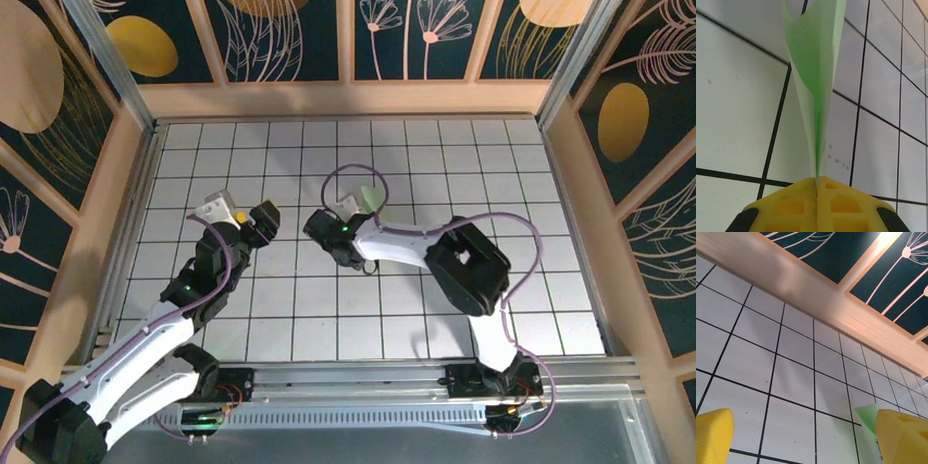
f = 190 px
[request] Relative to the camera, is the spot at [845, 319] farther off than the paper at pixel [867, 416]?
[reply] Yes.
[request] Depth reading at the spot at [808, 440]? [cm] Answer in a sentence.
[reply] The distance from the camera to the spot at [808, 440] comes out to 32.8 centimeters.
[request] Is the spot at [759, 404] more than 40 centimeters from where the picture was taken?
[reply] No.
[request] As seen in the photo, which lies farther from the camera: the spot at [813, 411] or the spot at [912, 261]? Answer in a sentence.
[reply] From the camera's viewpoint, the farther of the spot at [813, 411] and the spot at [912, 261] is the spot at [912, 261].
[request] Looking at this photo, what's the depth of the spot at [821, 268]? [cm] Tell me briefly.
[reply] The depth of the spot at [821, 268] is 51.9 centimeters.
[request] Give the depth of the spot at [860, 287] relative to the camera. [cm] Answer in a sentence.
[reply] From the lens, the spot at [860, 287] is about 56.5 centimeters away.
